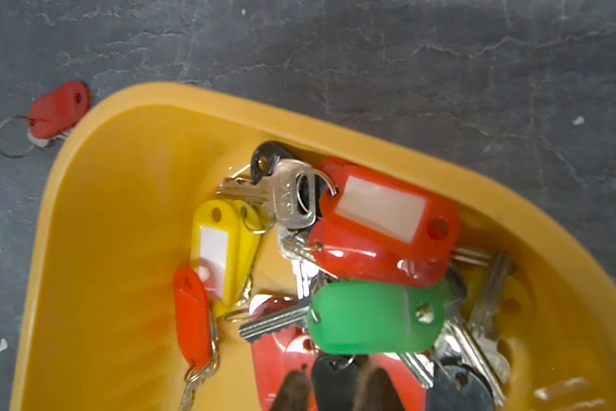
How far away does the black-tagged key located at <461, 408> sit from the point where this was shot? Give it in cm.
around 12.3 cm

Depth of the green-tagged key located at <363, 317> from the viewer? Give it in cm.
around 12.4 cm

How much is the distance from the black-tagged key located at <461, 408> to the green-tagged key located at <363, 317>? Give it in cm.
around 4.4 cm

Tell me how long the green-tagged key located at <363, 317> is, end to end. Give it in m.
around 0.049 m

